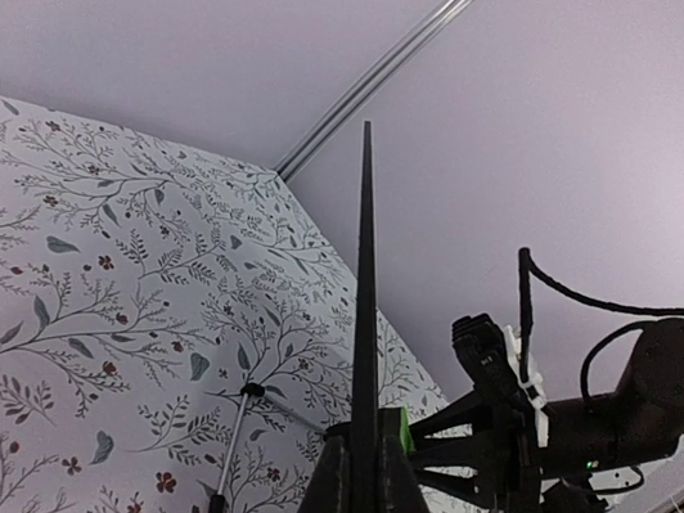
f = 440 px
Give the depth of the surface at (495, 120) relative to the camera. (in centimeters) Seen from the camera, the surface at (495, 120) lies at a depth of 73.4 centimeters.
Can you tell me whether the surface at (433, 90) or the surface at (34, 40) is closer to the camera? Weighing the surface at (433, 90) against the surface at (34, 40) for camera distance, the nearer is the surface at (34, 40).
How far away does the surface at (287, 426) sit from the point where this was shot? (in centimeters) In camera coordinates, the surface at (287, 426) has a depth of 39.6 centimeters.
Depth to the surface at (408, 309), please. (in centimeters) Measured from the camera, the surface at (408, 309) is 80.5 centimeters away.
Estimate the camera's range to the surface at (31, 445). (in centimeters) Looking through the camera, the surface at (31, 445) is about 20.4 centimeters away.
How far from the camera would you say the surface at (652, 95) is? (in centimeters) From the viewpoint of this photo, the surface at (652, 95) is 60.1 centimeters away.
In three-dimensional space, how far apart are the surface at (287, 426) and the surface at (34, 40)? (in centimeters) The surface at (34, 40) lies at a distance from the surface at (287, 426) of about 48.2 centimeters.
